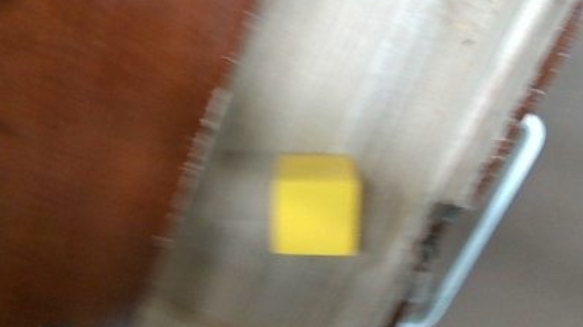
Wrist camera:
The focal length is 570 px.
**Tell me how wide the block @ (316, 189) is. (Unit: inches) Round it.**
2

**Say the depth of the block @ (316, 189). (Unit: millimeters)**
332

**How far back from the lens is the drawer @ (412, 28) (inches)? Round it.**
14

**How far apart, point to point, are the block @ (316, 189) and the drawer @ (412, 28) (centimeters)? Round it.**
12

